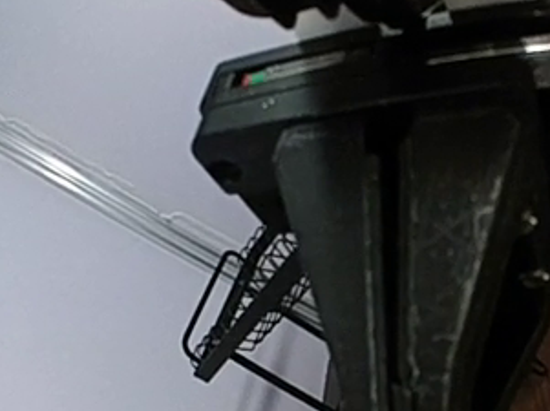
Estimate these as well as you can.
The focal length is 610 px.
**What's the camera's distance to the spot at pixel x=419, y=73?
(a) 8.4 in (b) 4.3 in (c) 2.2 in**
(b)

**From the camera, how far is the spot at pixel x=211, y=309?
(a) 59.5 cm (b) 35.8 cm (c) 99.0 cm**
(c)

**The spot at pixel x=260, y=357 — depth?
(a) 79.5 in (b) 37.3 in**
(b)

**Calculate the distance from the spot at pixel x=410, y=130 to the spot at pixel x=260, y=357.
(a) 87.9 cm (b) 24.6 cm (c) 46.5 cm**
(a)

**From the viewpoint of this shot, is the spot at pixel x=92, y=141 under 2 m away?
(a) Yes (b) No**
(a)

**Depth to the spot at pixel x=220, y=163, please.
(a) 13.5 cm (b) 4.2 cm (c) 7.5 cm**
(a)

